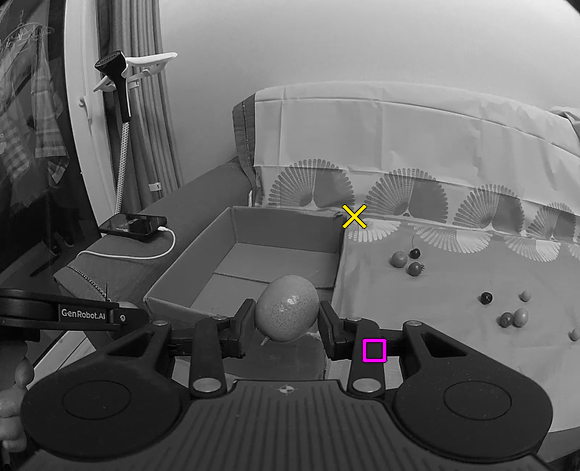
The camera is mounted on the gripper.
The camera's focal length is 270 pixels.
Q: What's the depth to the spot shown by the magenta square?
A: around 7.5 cm
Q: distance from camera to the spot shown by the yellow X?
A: around 80.4 cm
